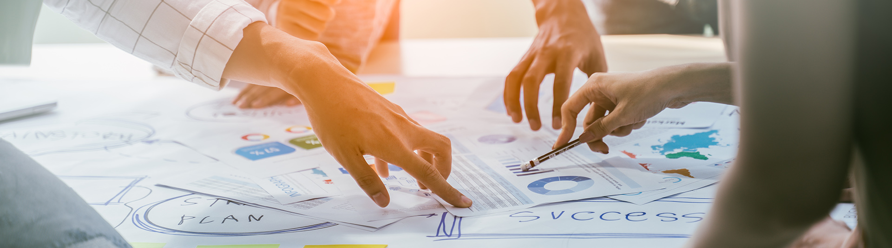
| viewer distance to the pencil | 640 mm |
